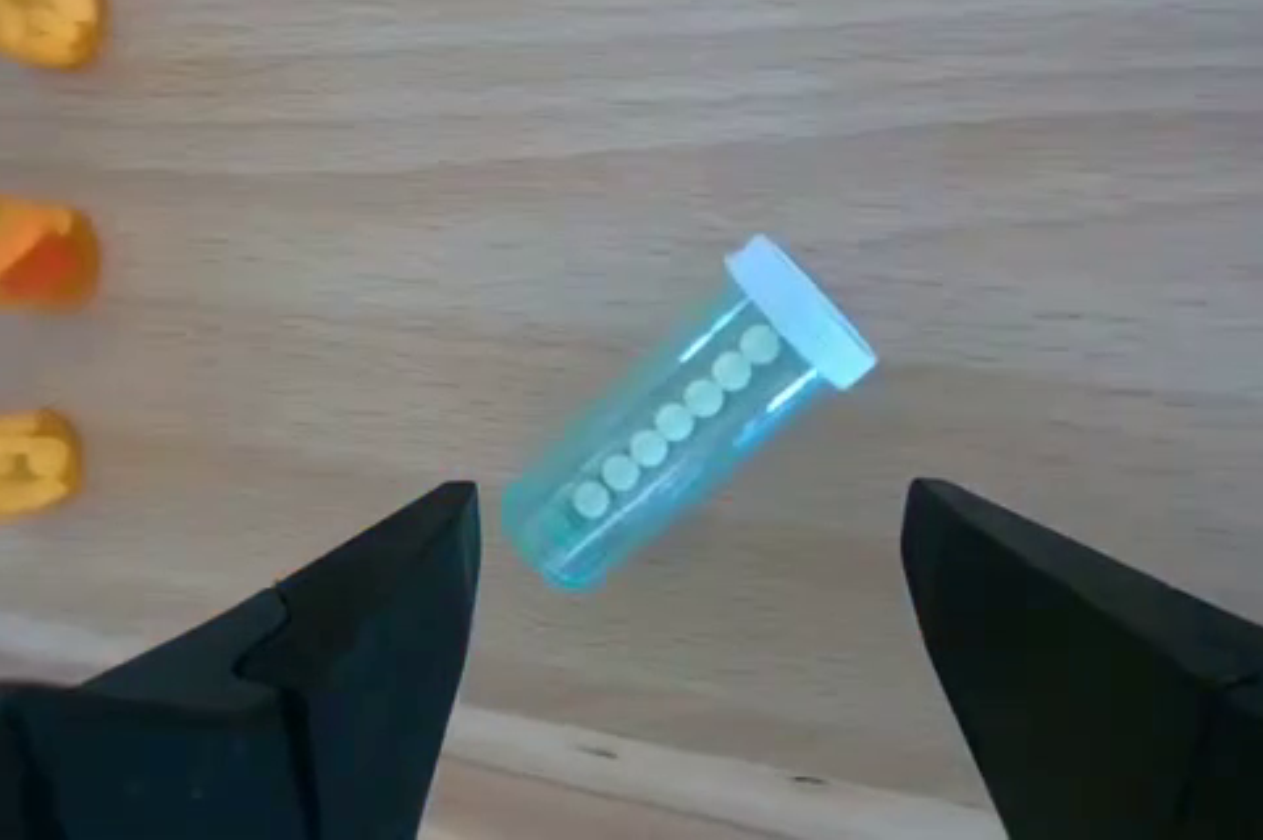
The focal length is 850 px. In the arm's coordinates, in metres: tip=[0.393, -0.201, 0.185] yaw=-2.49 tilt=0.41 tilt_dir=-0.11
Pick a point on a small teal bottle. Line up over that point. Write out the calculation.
Small teal bottle: at (768, 353)
Going straight down, the gripper lands at: (746, 461)
Error right in the picture: about 0.003 m
Error up in the picture: about 0.019 m
Picture right, in the arm's axes = (cos(yaw), sin(yaw)) = (cos(-2.49), sin(-2.49)) = (-0.795, -0.606)
Picture up, in the arm's axes = (-sin(yaw), cos(yaw)) = (0.606, -0.795)
Move = error right * picture right + error up * picture up = 0.003 * (-0.795, -0.606) + 0.019 * (0.606, -0.795) = (0.009, -0.017) m
Target = tip + move = (0.393, -0.201) + (0.009, -0.017) = (0.402, -0.218) m
Length of the move = sqrt(0.009^2 + (-0.017)^2) = 0.019 m
Lined up to begin with (within 0.02 m)? 0.019 < 0.02, so yes
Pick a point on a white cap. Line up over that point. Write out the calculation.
White cap: at (807, 318)
Going straight down, the gripper lands at: (746, 461)
Error right in the picture: about 0.009 m
Error up in the picture: about 0.025 m
Picture right, in the arm's axes = (cos(yaw), sin(yaw)) = (cos(-2.49), sin(-2.49)) = (-0.795, -0.606)
Picture up, in the arm's axes = (-sin(yaw), cos(yaw)) = (0.606, -0.795)
Move = error right * picture right + error up * picture up = 0.009 * (-0.795, -0.606) + 0.025 * (0.606, -0.795) = (0.008, -0.025) m
Target = tip + move = (0.393, -0.201) + (0.008, -0.025) = (0.401, -0.226) m
Length of the move = sqrt(0.008^2 + (-0.025)^2) = 0.026 m
Lined up to begin with (within 0.02 m)? 0.026 >= 0.02, so no
